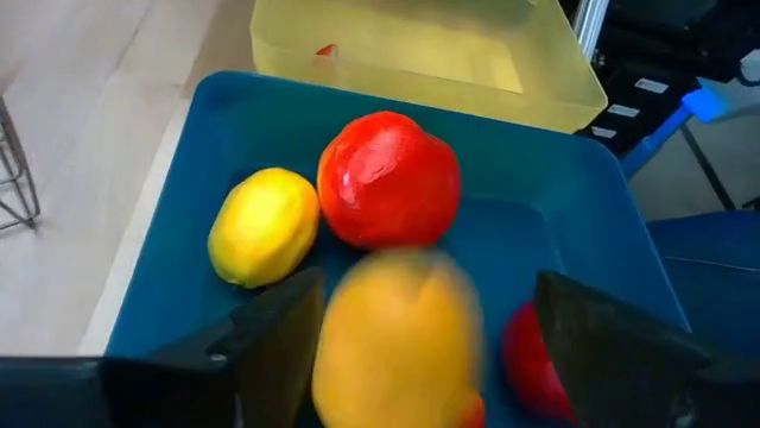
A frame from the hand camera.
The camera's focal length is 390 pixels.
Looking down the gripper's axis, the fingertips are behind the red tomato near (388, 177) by 9 cm.
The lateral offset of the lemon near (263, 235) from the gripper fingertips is 7 cm left.
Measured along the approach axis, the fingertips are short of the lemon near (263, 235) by 7 cm.
